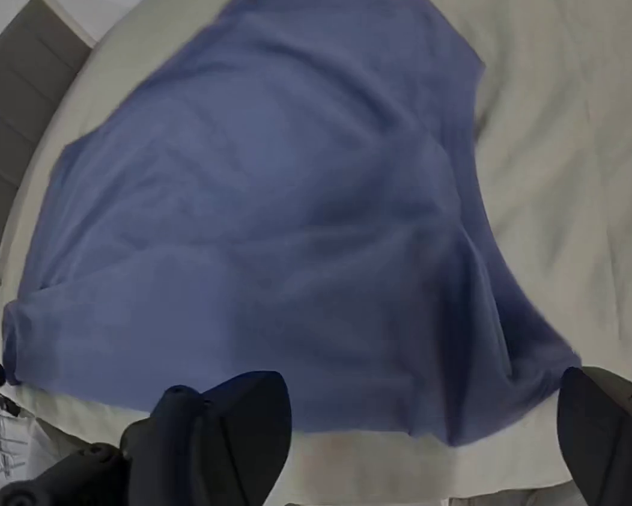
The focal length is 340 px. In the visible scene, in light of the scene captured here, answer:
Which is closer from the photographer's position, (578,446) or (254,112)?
(578,446)

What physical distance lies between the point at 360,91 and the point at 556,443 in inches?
9.16

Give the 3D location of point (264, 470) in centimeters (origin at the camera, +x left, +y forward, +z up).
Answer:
(1.8, 8.6, -6.0)

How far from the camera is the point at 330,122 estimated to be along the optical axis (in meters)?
0.22

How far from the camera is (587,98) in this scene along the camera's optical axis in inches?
5.44

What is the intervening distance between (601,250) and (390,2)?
0.823 ft

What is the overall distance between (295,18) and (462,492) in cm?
36.9

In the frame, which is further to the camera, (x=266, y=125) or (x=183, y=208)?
(x=183, y=208)

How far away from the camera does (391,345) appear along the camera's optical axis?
0.15 m

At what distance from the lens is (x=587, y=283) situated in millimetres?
119

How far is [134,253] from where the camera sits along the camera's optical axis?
0.958 ft

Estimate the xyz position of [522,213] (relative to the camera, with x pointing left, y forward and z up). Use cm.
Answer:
(-9.8, 14.2, 1.9)

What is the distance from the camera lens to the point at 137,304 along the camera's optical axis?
27.0 centimetres

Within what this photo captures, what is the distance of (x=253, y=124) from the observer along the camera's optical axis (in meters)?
0.25

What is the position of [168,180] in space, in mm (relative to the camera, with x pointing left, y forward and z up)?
(137, 295, 61)

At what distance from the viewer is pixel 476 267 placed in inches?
5.65

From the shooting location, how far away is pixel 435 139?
0.17 meters

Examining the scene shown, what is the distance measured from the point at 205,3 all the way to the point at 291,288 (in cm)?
51.6

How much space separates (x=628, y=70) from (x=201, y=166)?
0.33m

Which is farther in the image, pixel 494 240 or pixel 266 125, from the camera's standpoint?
pixel 266 125

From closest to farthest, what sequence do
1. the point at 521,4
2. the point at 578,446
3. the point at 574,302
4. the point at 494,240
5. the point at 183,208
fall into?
the point at 578,446 < the point at 574,302 < the point at 494,240 < the point at 521,4 < the point at 183,208

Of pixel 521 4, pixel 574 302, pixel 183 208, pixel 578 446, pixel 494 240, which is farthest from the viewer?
pixel 183 208

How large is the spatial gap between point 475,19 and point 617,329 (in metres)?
0.23
